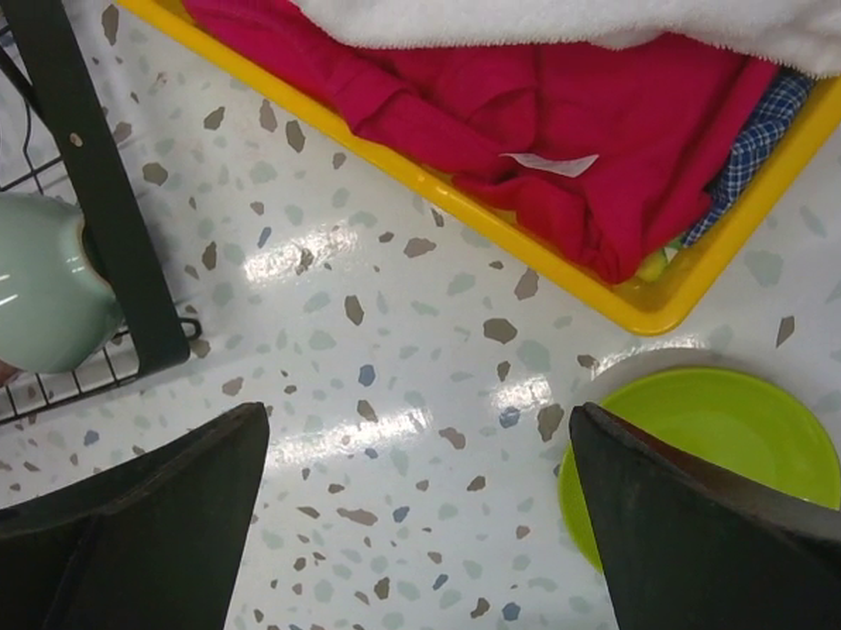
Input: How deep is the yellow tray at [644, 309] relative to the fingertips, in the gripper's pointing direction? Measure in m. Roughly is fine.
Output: Approximately 0.11 m.
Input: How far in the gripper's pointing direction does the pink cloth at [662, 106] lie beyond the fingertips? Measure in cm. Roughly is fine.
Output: The pink cloth at [662, 106]: 16 cm.
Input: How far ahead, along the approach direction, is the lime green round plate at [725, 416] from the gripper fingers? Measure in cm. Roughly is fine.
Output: Still 9 cm.
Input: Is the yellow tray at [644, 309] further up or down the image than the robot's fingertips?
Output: In the image, the yellow tray at [644, 309] appears further up.
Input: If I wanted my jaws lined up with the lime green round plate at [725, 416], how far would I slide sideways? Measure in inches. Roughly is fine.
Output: Just about 7 in right.
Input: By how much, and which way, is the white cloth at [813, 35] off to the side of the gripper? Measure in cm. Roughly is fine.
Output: Maybe 16 cm right.
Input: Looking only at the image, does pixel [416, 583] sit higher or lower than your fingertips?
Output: Pixel [416, 583] is lower in the image.
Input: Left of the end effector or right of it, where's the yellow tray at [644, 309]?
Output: Easy: right.
